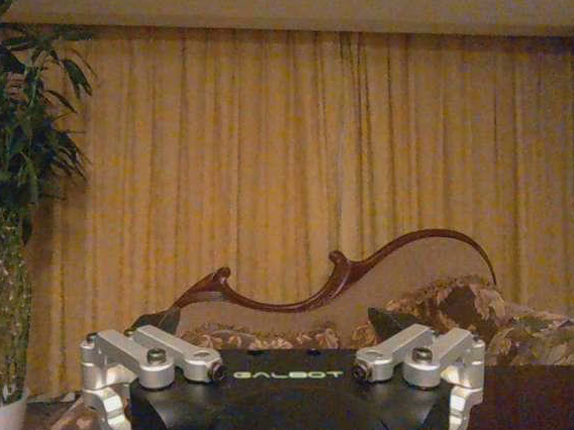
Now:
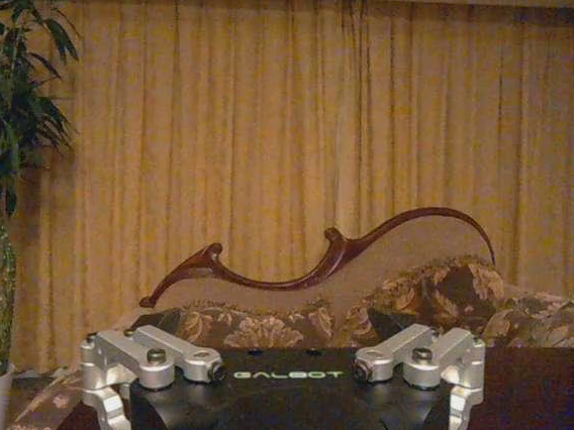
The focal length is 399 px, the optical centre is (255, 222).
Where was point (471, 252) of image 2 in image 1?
[472, 272]
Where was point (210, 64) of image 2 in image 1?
[216, 95]
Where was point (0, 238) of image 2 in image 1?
[17, 266]
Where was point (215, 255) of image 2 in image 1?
[224, 279]
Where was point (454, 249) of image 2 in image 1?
[455, 270]
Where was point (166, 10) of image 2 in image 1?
[173, 46]
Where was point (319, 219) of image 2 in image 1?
[324, 243]
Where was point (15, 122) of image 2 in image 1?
[33, 155]
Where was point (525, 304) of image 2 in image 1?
[526, 322]
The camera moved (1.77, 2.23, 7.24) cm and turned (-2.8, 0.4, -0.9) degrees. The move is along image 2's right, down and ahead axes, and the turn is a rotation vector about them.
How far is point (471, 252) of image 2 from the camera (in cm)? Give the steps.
Same point in image 1: (472, 272)
Lens distortion: small
With the camera's turn undone = (472, 272) rotated by (2.8, -0.4, 0.9) degrees = (467, 255)
Shift in x = 467 - 471 = -4 px, too small to triangulate
Depth by eye ~ 188.7 cm
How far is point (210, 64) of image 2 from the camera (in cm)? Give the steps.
Same point in image 1: (216, 95)
Lens distortion: small
With the camera's turn undone = (216, 95) rotated by (2.8, -0.4, 0.9) degrees = (215, 72)
Shift in y = 72 - 64 = 8 px, too small to triangulate
Depth by eye ~ 236.9 cm
